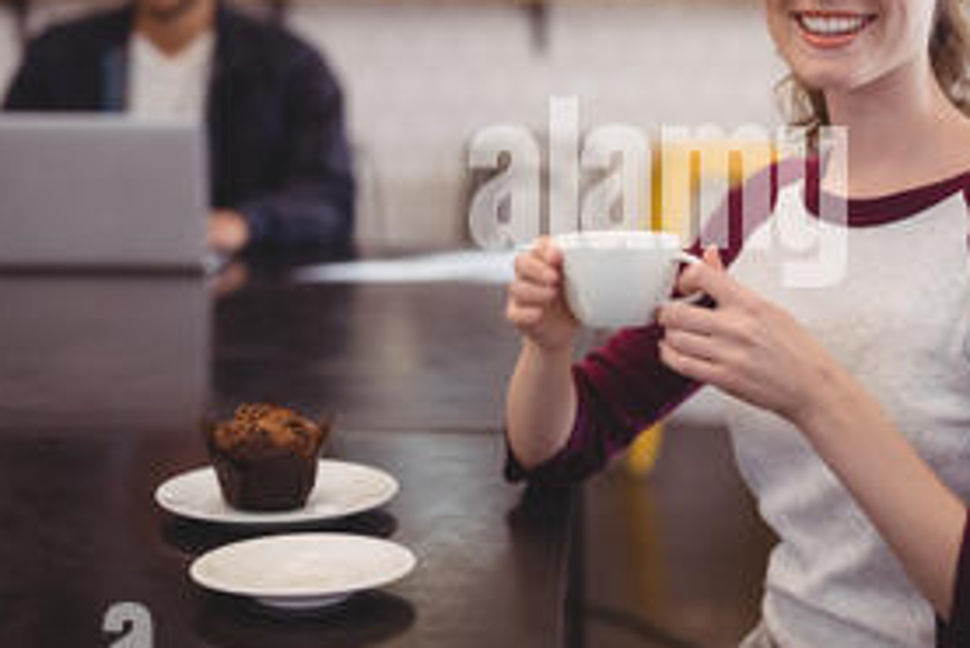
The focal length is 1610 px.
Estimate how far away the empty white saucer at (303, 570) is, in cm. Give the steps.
Endpoints: (188, 570), (414, 570)
True size ~ 14.4 cm
Apparent size = 414 - 188 = 226 px
Depth = focal length * true size / apparent size = 1610 * 14.4 / 226 = 102.6 cm
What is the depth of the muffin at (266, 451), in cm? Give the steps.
Endpoints: (206, 436), (326, 436)
True size ~ 8.5 cm
Apparent size = 326 - 206 = 120 px
Depth = focal length * true size / apparent size = 1610 * 8.5 / 120 = 114.0 cm
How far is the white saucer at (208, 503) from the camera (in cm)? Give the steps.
Endpoints: (155, 502), (400, 486)
True size ~ 18.0 cm
Apparent size = sqrt((400 - 155)**2 + (502 - 486)**2) = 246 px
Depth = focal length * true size / apparent size = 1610 * 18.0 / 246 = 117.8 cm
